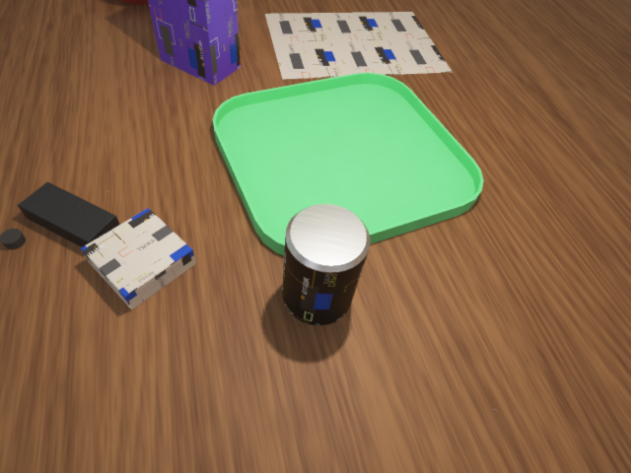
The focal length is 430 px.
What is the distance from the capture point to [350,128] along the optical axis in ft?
2.047

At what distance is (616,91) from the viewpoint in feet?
2.472

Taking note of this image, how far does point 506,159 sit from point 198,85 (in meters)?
0.470

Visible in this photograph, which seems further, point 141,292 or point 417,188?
point 417,188

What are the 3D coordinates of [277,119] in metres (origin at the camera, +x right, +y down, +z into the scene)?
(-0.055, -0.169, 0.621)

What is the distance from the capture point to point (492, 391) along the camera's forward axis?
1.353 feet

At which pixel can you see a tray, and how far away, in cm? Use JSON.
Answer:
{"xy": [344, 156], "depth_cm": 58.8}

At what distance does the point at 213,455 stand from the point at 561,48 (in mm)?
909

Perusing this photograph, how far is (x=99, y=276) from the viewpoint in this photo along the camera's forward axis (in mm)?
449

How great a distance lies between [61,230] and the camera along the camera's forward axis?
0.457 metres

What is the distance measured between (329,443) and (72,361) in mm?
245

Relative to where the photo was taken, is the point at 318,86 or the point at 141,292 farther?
the point at 318,86

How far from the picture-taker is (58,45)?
0.688m

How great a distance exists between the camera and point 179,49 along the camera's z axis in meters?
0.648

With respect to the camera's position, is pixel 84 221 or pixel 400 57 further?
pixel 400 57

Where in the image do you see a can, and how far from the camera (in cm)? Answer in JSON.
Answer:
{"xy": [322, 262], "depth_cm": 35.2}

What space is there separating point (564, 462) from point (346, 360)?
0.209m

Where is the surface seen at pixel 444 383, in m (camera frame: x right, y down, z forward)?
(0.123, 0.141, 0.413)

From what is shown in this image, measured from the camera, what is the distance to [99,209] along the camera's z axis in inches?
18.58

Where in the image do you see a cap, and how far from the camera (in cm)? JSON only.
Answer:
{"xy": [12, 238], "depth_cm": 45.4}
